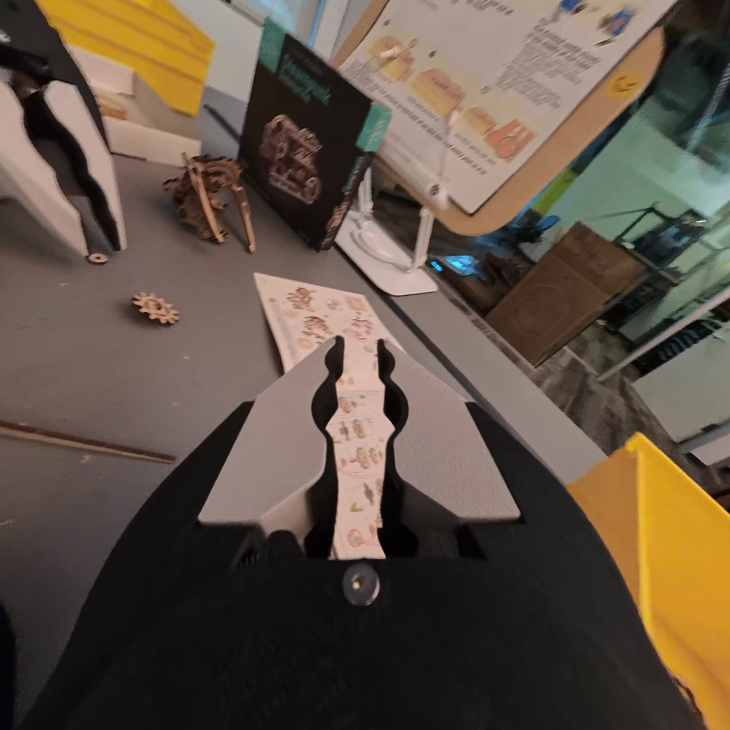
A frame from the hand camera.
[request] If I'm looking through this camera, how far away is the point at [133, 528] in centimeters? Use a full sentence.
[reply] Relative to the camera, the point at [133, 528] sits at a depth of 6.2 centimetres.
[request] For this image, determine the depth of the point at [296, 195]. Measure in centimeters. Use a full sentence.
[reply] Looking through the camera, the point at [296, 195] is about 40.5 centimetres away.
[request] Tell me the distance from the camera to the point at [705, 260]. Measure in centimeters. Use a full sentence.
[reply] In this image, the depth of the point at [705, 260] is roughly 438.0 centimetres.
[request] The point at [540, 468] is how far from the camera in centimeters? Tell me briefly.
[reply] The depth of the point at [540, 468] is 7.4 centimetres.
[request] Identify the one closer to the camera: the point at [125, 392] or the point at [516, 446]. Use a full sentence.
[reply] Out of the point at [125, 392] and the point at [516, 446], closest to the camera is the point at [516, 446].
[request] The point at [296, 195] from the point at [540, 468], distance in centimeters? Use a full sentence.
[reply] A string stretched from the point at [296, 195] to the point at [540, 468] would measure 43.1 centimetres.
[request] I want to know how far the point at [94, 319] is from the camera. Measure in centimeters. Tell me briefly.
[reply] The depth at the point at [94, 319] is 20.5 centimetres.
